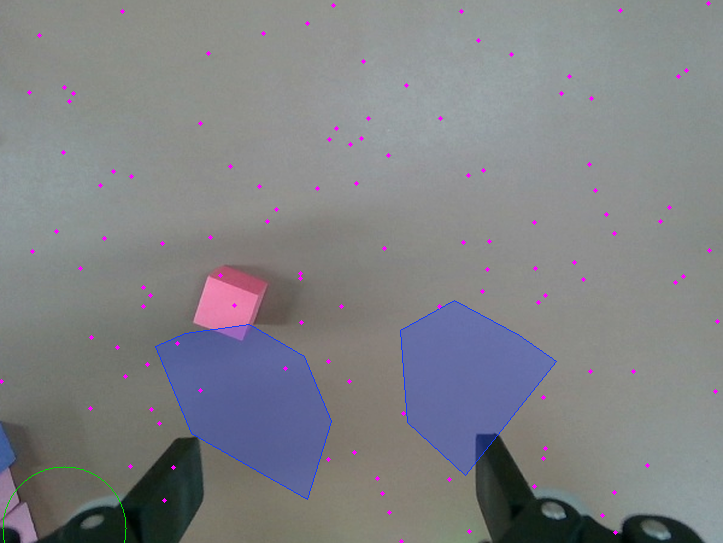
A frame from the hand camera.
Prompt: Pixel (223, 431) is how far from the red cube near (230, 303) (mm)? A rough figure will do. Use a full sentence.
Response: The actual distance between the red cube near (230, 303) and pixel (223, 431) is close to 215 mm.

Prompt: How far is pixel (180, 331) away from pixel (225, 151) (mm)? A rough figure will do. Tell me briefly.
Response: Straight-line distance, pixel (180, 331) to pixel (225, 151): 235 mm.

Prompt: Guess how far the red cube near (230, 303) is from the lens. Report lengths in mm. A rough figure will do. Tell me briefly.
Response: The red cube near (230, 303) sits 522 mm from the camera.

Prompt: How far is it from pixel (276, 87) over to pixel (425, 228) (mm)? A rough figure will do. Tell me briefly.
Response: The distance separating pixel (276, 87) and pixel (425, 228) is roughly 238 mm.

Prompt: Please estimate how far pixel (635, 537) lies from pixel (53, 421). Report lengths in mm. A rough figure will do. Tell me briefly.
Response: From pixel (635, 537) to pixel (53, 421) it is 731 mm.

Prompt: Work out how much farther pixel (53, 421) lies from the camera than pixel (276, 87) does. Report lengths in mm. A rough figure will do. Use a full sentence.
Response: The additional distance from the camera to pixel (53, 421), beyond pixel (276, 87), is 100 mm.

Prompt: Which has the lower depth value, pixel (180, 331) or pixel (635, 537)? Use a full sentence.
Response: Looking at pixel (180, 331) and pixel (635, 537), what sits nearer the lens is pixel (635, 537).

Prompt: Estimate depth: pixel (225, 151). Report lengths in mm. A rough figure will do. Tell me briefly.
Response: Pixel (225, 151) lies at roughly 548 mm from the camera.

